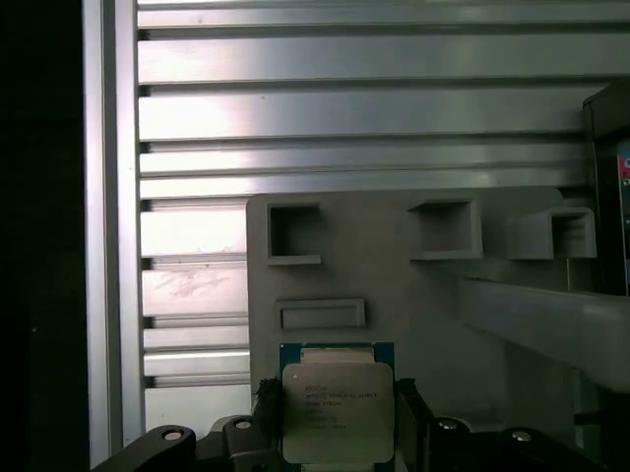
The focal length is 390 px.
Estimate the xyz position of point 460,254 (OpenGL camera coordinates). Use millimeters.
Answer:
(85, -8, -225)

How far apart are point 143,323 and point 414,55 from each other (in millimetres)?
265

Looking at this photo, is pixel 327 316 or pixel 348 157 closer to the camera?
pixel 327 316

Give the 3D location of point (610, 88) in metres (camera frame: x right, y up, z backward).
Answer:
(0.188, 0.096, -0.243)

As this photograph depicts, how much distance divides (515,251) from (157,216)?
24.2 cm

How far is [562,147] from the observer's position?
0.28 metres

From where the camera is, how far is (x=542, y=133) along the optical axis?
10.86 inches

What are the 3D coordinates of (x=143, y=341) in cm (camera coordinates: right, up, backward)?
(-11.5, -6.9, -26.3)

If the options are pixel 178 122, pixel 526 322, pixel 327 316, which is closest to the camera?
pixel 526 322

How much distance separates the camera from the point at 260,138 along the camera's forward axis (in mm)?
270

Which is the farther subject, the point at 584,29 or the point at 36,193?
the point at 36,193

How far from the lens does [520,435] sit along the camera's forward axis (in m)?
0.10

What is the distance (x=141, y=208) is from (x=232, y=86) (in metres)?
0.11

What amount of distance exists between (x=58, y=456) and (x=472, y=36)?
1347mm

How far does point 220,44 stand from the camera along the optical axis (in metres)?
0.27

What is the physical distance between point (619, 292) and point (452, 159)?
140mm

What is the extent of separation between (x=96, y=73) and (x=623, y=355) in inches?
12.81

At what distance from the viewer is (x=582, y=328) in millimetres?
138

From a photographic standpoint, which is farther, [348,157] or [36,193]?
[36,193]

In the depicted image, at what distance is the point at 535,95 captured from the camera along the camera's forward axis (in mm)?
276

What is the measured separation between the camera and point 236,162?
0.27m

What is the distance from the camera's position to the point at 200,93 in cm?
27.0

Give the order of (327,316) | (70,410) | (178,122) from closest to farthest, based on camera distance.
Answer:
(327,316) → (178,122) → (70,410)
